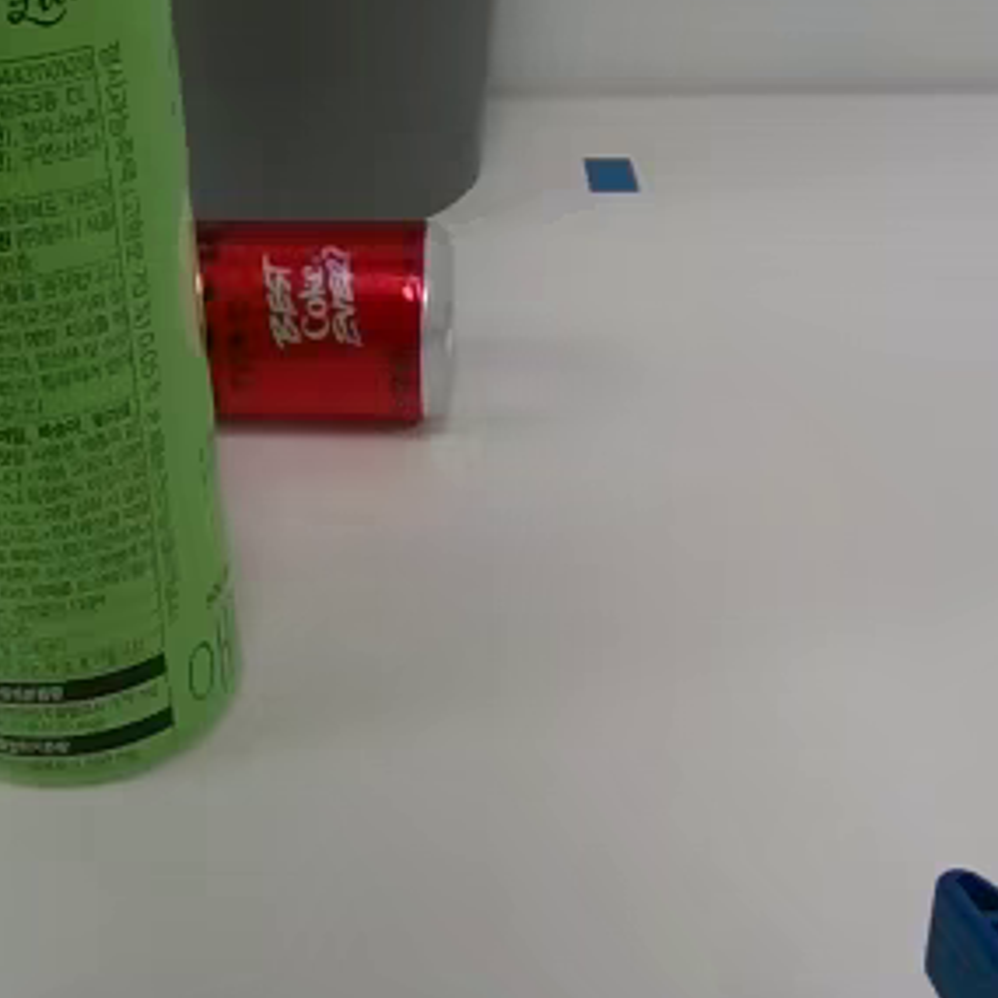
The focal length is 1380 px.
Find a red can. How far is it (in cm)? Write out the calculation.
Pixel: (281, 320)
Edges: (323, 225), (323, 418)
Size in pixels = 418 - 225 = 193 px
True size ~ 5.0 cm
Distance from the camera = focal length * true size / size in pixels = 1380 * 5.0 / 193 = 35.8 cm
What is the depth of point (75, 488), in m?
0.225
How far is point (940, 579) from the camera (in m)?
0.318
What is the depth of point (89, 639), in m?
0.242
